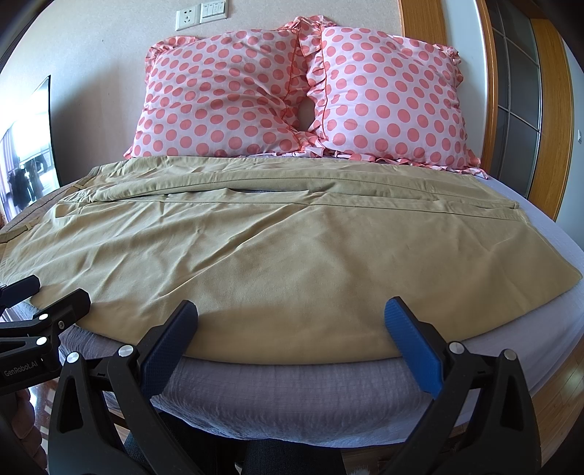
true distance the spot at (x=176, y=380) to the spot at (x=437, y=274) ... 174 mm.
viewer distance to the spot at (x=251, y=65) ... 423 mm.
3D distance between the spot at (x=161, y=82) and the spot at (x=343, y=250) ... 627 mm.
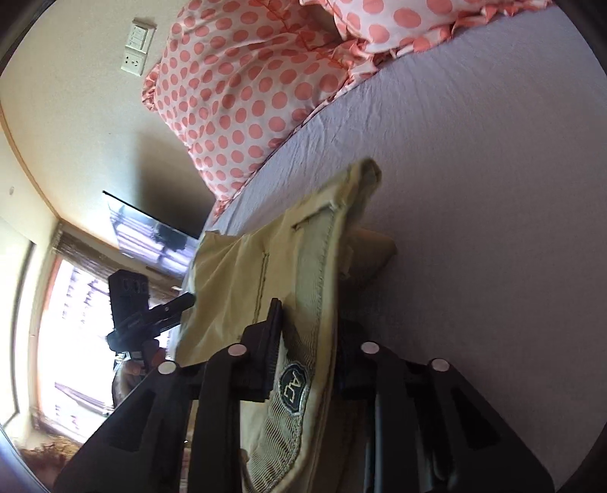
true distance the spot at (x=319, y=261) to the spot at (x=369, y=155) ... 115 mm.
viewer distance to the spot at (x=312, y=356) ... 84 mm.
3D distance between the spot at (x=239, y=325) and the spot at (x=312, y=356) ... 113 mm.
